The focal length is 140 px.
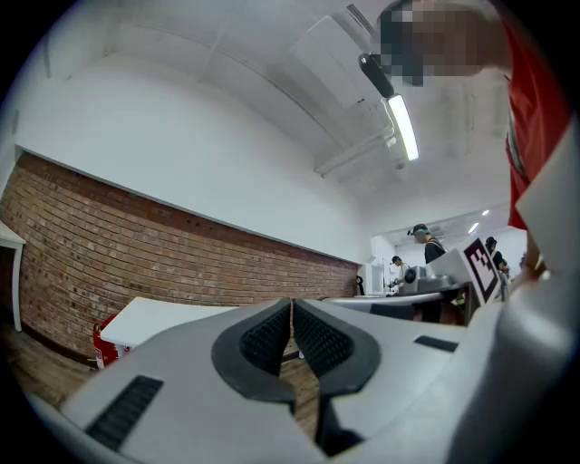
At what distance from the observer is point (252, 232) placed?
4.315 feet

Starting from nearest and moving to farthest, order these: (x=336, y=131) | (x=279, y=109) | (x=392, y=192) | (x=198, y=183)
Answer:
(x=198, y=183) < (x=279, y=109) < (x=336, y=131) < (x=392, y=192)

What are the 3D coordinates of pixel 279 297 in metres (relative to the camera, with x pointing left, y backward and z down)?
(0.114, -1.466, 0.736)

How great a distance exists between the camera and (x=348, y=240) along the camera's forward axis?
2521 mm

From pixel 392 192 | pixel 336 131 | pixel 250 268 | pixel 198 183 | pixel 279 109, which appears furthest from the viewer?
pixel 392 192

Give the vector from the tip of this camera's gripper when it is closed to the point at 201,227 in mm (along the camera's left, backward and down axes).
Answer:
(780, -974, -97)

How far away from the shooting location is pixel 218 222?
1.12 metres

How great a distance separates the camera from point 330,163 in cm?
206.0

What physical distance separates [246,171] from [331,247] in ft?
5.23

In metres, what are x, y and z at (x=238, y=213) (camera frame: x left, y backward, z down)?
(0.465, -1.205, -0.179)

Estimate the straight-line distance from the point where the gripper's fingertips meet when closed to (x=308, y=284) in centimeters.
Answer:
183.6

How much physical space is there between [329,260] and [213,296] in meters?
1.79

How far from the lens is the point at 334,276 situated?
2.26m

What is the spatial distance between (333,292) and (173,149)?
275.2 cm

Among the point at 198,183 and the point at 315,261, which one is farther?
the point at 315,261

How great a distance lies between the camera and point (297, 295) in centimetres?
164.2

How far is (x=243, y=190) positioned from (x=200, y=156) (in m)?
0.52

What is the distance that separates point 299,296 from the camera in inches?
65.20

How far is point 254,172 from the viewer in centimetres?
140.3

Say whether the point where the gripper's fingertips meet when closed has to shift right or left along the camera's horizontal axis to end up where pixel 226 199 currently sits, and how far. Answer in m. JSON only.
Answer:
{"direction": "left", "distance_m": 0.575}

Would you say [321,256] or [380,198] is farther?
[380,198]

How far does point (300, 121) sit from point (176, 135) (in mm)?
1719

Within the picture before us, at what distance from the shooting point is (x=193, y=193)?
0.96 m

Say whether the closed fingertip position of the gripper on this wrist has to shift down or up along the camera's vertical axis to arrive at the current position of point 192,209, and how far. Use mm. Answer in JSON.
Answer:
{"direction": "up", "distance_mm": 235}

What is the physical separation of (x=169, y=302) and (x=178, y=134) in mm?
1449

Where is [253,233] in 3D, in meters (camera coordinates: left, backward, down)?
(0.358, -1.325, 0.004)

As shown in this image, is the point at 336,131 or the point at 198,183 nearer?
the point at 198,183
